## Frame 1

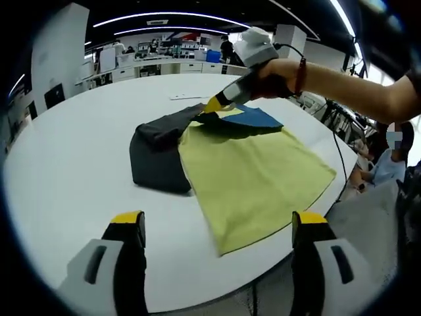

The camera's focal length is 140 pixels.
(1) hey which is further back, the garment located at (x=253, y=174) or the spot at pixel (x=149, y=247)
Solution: The garment located at (x=253, y=174)
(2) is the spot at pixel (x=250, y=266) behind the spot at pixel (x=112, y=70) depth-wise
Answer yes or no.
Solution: No
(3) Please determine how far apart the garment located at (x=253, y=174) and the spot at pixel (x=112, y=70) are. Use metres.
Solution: Approximately 2.444 meters
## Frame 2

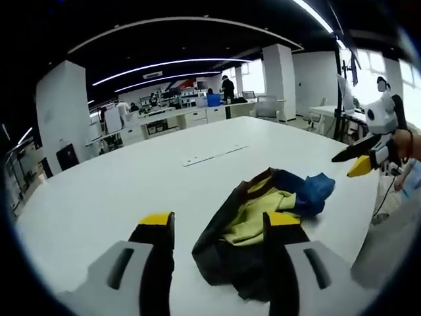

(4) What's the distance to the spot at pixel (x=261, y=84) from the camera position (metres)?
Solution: Approximately 5.027 meters
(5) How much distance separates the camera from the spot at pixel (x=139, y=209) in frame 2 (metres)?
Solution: Approximately 0.317 meters
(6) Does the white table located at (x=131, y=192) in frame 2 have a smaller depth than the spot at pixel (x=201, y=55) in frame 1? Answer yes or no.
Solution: Yes
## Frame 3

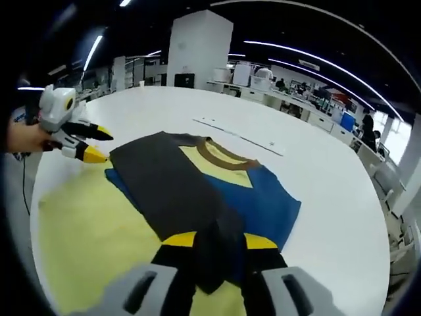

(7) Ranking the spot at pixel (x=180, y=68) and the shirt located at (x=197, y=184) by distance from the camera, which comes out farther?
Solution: The spot at pixel (x=180, y=68)
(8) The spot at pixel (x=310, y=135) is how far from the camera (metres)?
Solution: Approximately 0.477 meters
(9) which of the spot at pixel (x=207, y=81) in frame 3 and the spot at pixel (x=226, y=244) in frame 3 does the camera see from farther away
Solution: The spot at pixel (x=207, y=81) in frame 3
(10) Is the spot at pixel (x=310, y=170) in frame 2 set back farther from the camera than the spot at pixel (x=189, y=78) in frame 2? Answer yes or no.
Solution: No
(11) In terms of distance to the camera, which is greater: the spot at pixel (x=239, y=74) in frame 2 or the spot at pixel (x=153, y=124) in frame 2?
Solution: The spot at pixel (x=239, y=74) in frame 2
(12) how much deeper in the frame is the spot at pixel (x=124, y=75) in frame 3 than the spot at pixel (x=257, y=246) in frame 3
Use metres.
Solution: Approximately 3.455 meters
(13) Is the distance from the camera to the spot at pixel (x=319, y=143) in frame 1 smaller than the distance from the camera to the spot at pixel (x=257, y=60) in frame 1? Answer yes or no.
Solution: No
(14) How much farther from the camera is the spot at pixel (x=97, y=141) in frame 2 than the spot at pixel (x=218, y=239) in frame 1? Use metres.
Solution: 1.723 meters
